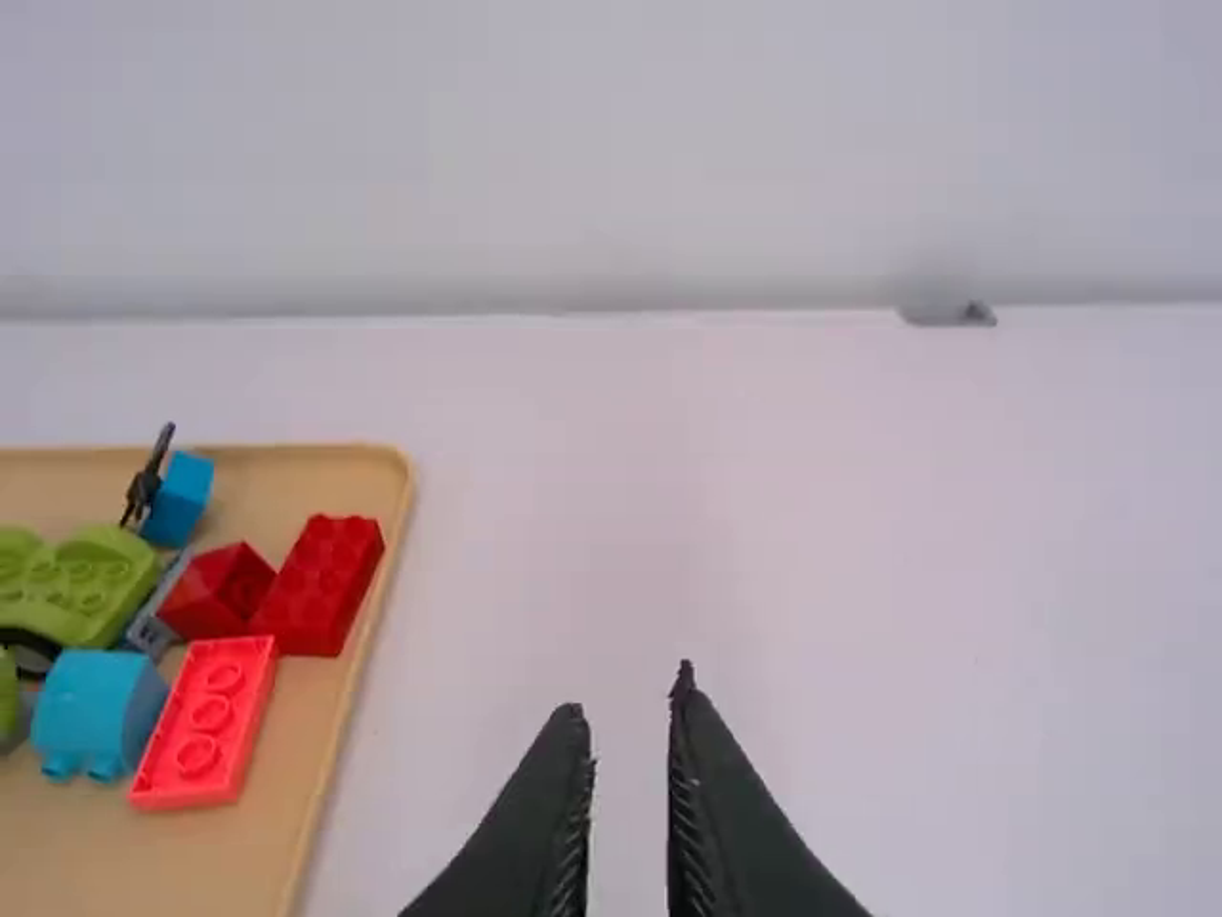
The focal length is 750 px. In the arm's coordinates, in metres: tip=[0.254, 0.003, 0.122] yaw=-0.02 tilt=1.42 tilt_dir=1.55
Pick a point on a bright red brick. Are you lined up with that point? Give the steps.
Bright red brick: pixel (205, 723)
Where the gripper would land if lowered vertically: below the image
Gap right in the image ~ -0.150 m
Gap up in the image ~ 0.103 m
Image right, in the arm's axes = (cos(yaw), sin(yaw)) = (cos(-0.02), sin(-0.02)) = (1.000, -0.020)
Image up, in the arm's axes = (-sin(yaw), cos(yaw)) = (0.020, 1.000)
Move = gap right * image right + gap up * image up = -0.150 * (1.000, -0.020) + 0.103 * (0.020, 1.000) = (-0.148, 0.106) m
Target = tip + move = (0.254, 0.003) + (-0.148, 0.106) = (0.106, 0.109) m
Length of the move = sqrt((-0.148)**2 + 0.106**2) = 0.182 m
Lined up (within 0.02 m)? 0.182 >= 0.02, so no
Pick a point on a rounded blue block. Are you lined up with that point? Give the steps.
Rounded blue block: pixel (86, 715)
Where the gripper would land if lowered vertically: below the image
Gap right in the image ~ -0.185 m
Gap up in the image ~ 0.098 m
Image right, in the arm's axes = (cos(yaw), sin(yaw)) = (cos(-0.02), sin(-0.02)) = (1.000, -0.020)
Image up, in the arm's axes = (-sin(yaw), cos(yaw)) = (0.020, 1.000)
Move = gap right * image right + gap up * image up = -0.185 * (1.000, -0.020) + 0.098 * (0.020, 1.000) = (-0.183, 0.102) m
Target = tip + move = (0.254, 0.003) + (-0.183, 0.102) = (0.071, 0.105) m
Length of the move = sqrt((-0.183)**2 + 0.102**2) = 0.210 m
Lined up (within 0.02 m)? 0.210 >= 0.02, so no
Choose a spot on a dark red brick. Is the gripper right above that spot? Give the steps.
Dark red brick: pixel (321, 583)
Where the gripper would land if lowered vertically: below the image
Gap right in the image ~ -0.126 m
Gap up in the image ~ 0.164 m
Image right, in the arm's axes = (cos(yaw), sin(yaw)) = (cos(-0.02), sin(-0.02)) = (1.000, -0.020)
Image up, in the arm's axes = (-sin(yaw), cos(yaw)) = (0.020, 1.000)
Move = gap right * image right + gap up * image up = -0.126 * (1.000, -0.020) + 0.164 * (0.020, 1.000) = (-0.123, 0.167) m
Target = tip + move = (0.254, 0.003) + (-0.123, 0.167) = (0.131, 0.170) m
Length of the move = sqrt((-0.123)**2 + 0.167**2) = 0.207 m
Lined up (within 0.02 m)? 0.207 >= 0.02, so no
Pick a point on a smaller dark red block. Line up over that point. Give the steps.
Smaller dark red block: pixel (216, 587)
Where the gripper would land if lowered vertically: below the image
Gap right in the image ~ -0.163 m
Gap up in the image ~ 0.153 m
Image right, in the arm's axes = (cos(yaw), sin(yaw)) = (cos(-0.02), sin(-0.02)) = (1.000, -0.020)
Image up, in the arm's axes = (-sin(yaw), cos(yaw)) = (0.020, 1.000)
Move = gap right * image right + gap up * image up = -0.163 * (1.000, -0.020) + 0.153 * (0.020, 1.000) = (-0.160, 0.156) m
Target = tip + move = (0.254, 0.003) + (-0.160, 0.156) = (0.094, 0.159) m
Length of the move = sqrt((-0.160)**2 + 0.156**2) = 0.223 m
Lined up before moving (within 0.02 m)? 0.223 >= 0.02, so no
